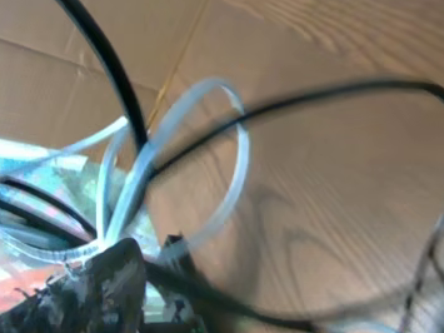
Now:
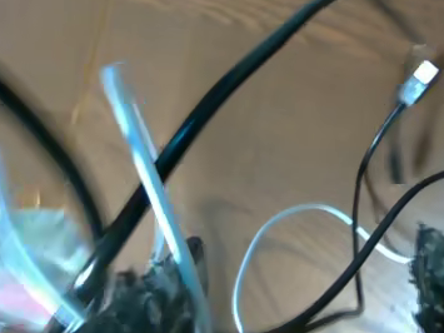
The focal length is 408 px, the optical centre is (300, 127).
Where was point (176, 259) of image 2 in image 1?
on the gripper
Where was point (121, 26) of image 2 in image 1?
[216, 25]
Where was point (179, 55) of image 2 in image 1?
[260, 58]
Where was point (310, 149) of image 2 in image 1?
[356, 160]
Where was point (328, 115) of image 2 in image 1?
[377, 133]
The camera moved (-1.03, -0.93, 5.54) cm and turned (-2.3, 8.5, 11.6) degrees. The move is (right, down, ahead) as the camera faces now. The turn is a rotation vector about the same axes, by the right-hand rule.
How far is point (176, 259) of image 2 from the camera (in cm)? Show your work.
Same point in image 1: it moves with the camera, so can't triangulate
Depth by eye ≈ 8.2 cm
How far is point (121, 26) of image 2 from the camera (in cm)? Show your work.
Same point in image 1: (216, 25)
Lens distortion: small
With the camera's turn undone = (216, 25) rotated by (2.3, -8.5, -11.6) degrees = (128, 29)
Disparity in x = 128 - 121 = 7 px, too small to triangulate
Depth by eye ≈ 71.4 cm
